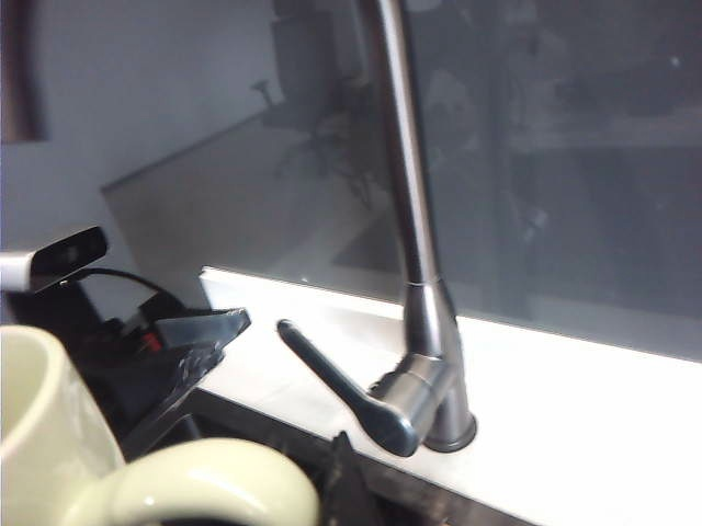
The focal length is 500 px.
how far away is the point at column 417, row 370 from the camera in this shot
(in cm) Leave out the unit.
33.2
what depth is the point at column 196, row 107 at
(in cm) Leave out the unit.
47.3
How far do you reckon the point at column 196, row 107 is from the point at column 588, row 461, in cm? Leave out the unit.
44.0
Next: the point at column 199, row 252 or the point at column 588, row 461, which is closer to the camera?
point at column 588, row 461
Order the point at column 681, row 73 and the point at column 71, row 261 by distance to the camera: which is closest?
point at column 681, row 73
